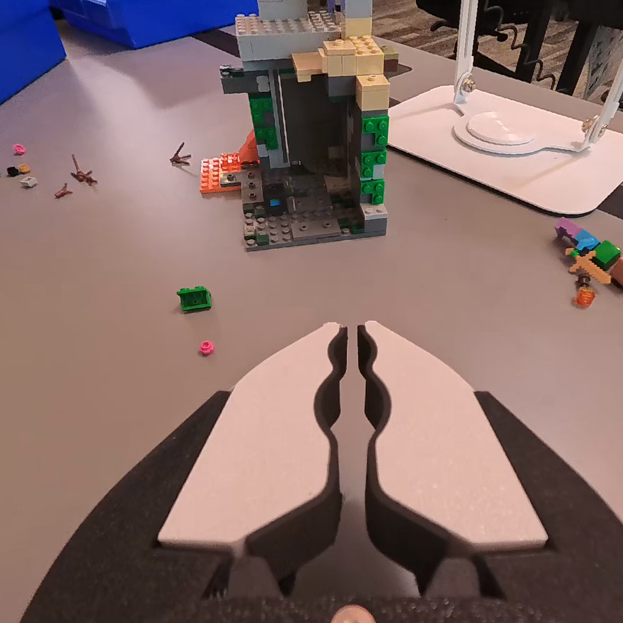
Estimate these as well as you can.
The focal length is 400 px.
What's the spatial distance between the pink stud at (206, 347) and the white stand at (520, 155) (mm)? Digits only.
309

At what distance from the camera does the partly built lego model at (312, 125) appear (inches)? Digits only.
12.8

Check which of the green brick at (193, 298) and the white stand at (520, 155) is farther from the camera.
white stand

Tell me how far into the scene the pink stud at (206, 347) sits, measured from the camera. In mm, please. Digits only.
217

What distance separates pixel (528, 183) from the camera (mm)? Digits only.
310

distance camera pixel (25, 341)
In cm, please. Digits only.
23.6

